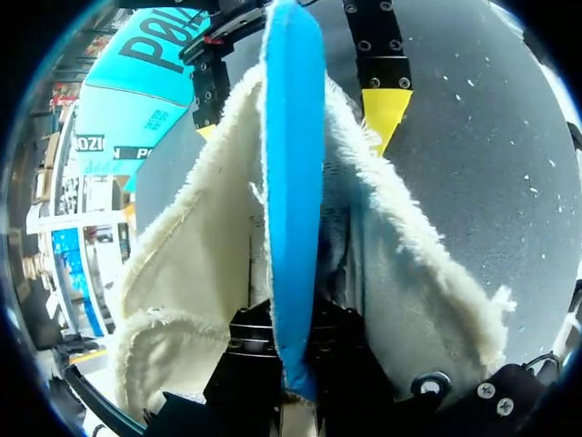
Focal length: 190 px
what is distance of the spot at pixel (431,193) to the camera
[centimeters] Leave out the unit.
8.2

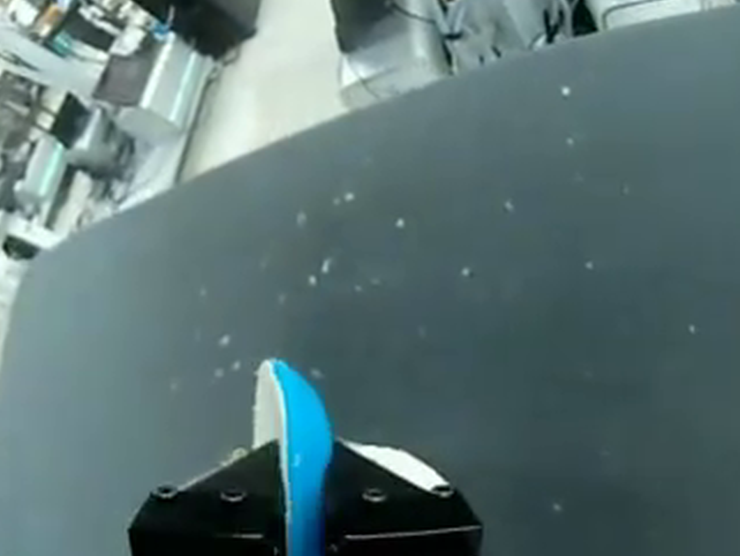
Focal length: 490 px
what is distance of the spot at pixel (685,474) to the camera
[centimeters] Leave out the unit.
13.2

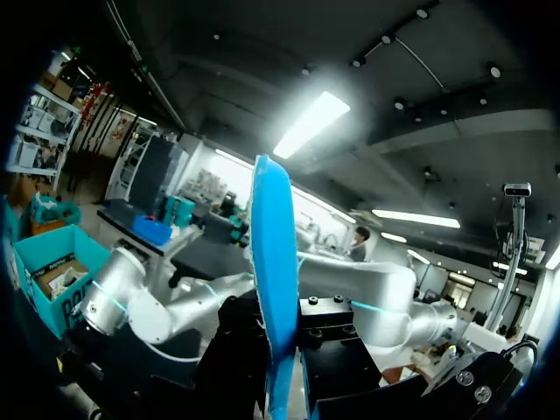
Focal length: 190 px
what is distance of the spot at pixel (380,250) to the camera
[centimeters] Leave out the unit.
521.0

